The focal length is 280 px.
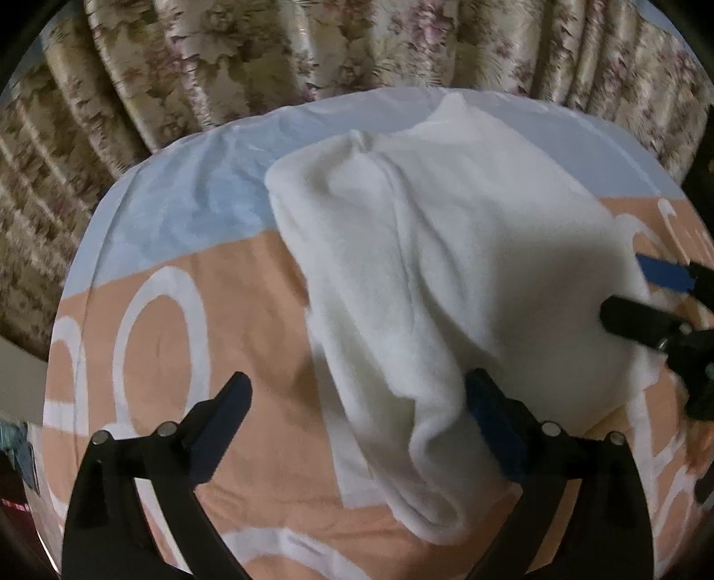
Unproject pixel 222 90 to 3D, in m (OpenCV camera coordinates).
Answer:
(-0.238, -0.357, 0.341)

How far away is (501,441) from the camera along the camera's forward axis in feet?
0.228

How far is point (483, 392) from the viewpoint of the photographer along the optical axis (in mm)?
86

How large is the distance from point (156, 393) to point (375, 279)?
0.151 meters

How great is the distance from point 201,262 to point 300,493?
16.0 centimetres

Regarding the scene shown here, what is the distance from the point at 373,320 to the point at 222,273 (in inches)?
4.75

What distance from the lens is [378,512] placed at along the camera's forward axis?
9.7cm

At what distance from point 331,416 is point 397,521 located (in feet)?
0.206

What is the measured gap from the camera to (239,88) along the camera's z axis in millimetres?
370

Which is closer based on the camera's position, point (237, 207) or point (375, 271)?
point (375, 271)

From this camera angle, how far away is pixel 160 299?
162 millimetres

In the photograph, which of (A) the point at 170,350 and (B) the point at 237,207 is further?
(B) the point at 237,207

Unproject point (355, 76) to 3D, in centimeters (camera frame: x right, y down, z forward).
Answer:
(-0.4, -45.1, 44.0)

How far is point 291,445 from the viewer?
0.115 meters

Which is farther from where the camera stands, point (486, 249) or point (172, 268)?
point (172, 268)

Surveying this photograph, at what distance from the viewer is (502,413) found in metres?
0.073

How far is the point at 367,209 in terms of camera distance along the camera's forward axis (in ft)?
0.376

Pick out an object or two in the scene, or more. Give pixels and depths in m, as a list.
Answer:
- white knit garment (446, 245): 0.109 m
